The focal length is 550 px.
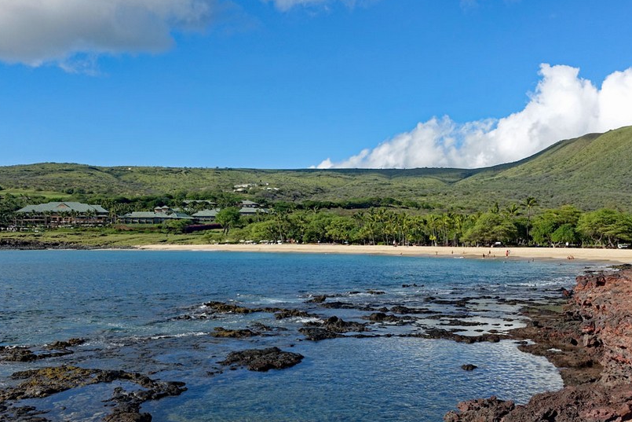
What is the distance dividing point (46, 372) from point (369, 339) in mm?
17421

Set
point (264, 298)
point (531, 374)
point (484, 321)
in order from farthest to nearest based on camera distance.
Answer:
1. point (264, 298)
2. point (484, 321)
3. point (531, 374)

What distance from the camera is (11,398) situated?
68.2 feet

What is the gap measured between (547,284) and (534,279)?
6205mm

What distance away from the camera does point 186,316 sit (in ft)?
137

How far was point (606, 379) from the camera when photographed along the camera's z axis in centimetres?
2056

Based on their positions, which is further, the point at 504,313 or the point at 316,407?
the point at 504,313

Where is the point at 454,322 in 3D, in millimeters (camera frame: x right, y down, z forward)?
(9711, 7822, 37889)

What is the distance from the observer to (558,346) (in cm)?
2875

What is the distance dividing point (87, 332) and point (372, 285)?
36.7m

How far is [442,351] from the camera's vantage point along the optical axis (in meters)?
28.8

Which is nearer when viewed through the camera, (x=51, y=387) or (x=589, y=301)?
(x=51, y=387)

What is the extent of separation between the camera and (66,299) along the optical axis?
174ft

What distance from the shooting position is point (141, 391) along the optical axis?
2154 cm

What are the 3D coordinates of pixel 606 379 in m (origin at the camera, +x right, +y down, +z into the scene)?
(11.12, 6.45, 20.56)

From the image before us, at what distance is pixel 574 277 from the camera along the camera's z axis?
2737 inches

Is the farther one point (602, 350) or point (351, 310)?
point (351, 310)

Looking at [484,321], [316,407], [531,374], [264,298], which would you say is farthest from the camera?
[264,298]

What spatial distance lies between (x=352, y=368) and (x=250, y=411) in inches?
292

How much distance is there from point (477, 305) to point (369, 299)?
10.4 meters

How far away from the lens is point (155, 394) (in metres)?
21.1

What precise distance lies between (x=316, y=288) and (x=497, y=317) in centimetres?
2644

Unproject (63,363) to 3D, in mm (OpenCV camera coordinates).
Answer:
(-12326, 7466, 26761)
